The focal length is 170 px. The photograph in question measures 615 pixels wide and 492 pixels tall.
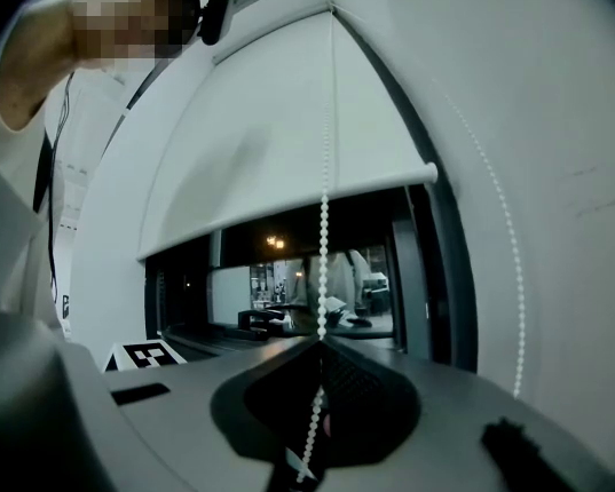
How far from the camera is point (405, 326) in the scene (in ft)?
0.659

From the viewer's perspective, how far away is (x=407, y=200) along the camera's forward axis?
0.753 ft

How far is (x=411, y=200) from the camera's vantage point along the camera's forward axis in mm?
230

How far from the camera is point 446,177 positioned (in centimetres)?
17.6

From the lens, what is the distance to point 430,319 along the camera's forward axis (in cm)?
18.9

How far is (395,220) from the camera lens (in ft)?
0.763

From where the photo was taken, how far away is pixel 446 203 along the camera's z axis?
17.2cm

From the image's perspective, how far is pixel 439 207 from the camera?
0.176m

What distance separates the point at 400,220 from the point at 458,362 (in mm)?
204

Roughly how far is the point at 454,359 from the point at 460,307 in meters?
0.066

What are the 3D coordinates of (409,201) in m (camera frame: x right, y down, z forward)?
(0.151, -0.067, 0.228)

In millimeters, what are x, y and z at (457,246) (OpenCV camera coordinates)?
(174, 0, 159)

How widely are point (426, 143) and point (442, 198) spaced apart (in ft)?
0.300

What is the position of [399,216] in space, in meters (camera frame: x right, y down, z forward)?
(0.134, -0.044, 0.232)

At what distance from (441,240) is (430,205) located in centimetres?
4.8

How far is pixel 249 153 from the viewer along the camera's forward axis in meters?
0.317
